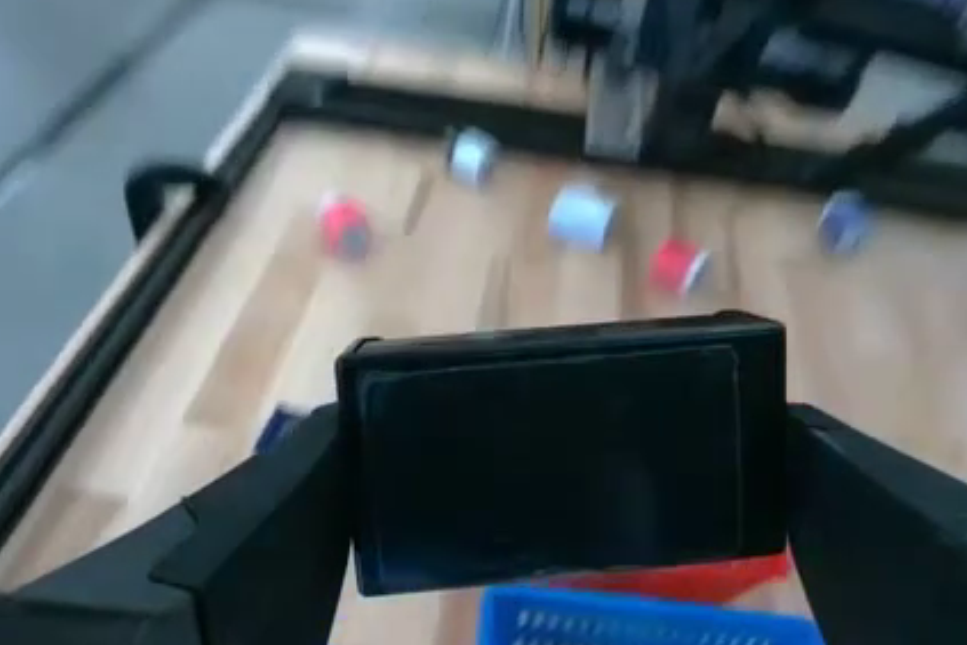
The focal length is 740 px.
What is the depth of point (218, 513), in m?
0.071
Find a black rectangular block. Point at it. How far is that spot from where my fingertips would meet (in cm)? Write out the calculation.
Where the fingertips would meet: at (569, 436), depth ≈ 11.0 cm
Black rectangular block: at (561, 456), depth ≈ 9.6 cm
Forward = object depth - fingertip depth = 9.6 - 11.0 = -1.4 cm
Right of the fingertips ≈ -0.2 cm
Down from the fingertips ≈ 0.0 cm
Distance = sqrt(forward^2 + right^2 + down^2) = sqrt((-1.4)^2 + (-0.2)^2 + 0.0^2) = 1.4 cm
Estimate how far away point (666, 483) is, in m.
0.098
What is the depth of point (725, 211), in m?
0.654
